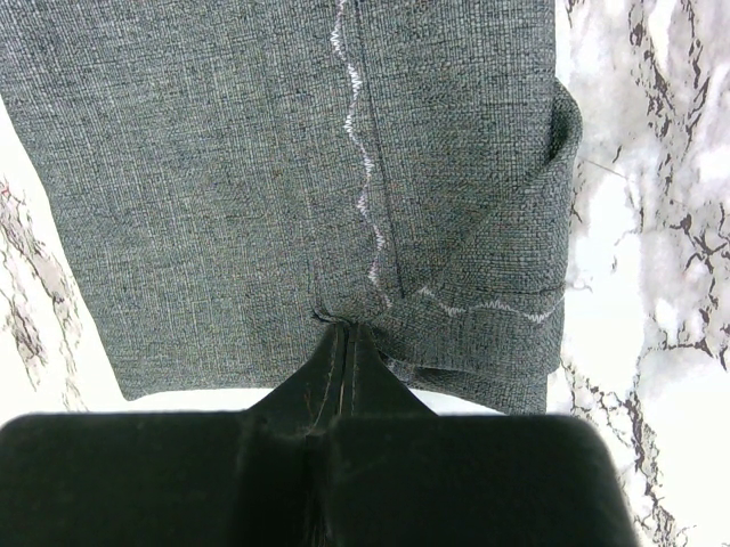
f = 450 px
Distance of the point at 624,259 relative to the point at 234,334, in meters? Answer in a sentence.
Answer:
A straight line from the point at 234,334 to the point at 624,259 would be 0.128 meters long.
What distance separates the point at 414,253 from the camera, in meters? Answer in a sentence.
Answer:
The distance from the camera to the point at 414,253 is 0.133 meters.
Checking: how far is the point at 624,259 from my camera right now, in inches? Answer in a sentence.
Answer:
The point at 624,259 appears at a camera distance of 5.4 inches.
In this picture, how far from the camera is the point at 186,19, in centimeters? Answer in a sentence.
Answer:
The z-distance from the camera to the point at 186,19 is 12.3 centimeters.
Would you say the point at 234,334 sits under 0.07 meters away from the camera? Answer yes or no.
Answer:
No.
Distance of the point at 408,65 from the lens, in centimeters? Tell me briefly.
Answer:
The depth of the point at 408,65 is 11.5 centimeters.
